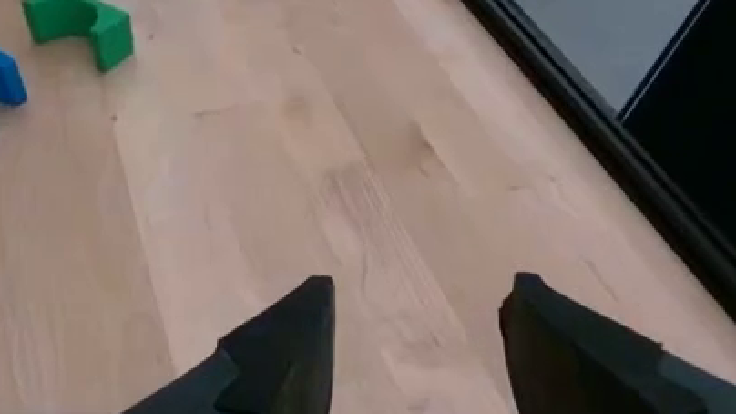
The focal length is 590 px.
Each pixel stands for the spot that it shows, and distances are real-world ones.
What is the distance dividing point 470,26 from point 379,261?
25.8 cm

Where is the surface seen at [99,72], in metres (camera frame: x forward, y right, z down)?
(0.378, -0.173, -0.087)

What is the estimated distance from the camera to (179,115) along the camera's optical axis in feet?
1.201

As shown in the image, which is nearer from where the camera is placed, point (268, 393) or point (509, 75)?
point (268, 393)

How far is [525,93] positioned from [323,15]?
0.168 metres

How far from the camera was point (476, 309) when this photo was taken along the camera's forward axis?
1.035 feet

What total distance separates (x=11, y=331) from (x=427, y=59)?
1.061 feet

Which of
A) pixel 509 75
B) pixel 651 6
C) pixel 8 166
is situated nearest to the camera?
pixel 8 166

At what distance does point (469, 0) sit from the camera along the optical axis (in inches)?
19.84

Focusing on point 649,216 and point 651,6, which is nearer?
point 649,216

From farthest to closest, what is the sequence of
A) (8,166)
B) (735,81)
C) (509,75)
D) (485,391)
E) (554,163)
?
(735,81) → (509,75) → (554,163) → (8,166) → (485,391)

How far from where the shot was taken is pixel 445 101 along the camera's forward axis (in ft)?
1.381

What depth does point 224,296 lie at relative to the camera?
0.966 feet

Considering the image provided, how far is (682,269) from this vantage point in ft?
1.175

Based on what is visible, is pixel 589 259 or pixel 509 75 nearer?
pixel 589 259

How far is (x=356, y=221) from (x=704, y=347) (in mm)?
204

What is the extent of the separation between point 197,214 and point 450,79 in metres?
0.217

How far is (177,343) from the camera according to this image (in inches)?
10.80

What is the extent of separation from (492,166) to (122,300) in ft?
0.771

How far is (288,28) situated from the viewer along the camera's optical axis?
444mm

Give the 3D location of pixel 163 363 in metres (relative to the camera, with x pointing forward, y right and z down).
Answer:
(0.267, -0.092, 0.070)

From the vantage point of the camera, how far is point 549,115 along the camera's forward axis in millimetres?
431

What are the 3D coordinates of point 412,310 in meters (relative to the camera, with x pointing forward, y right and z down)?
(0.308, 0.023, 0.054)
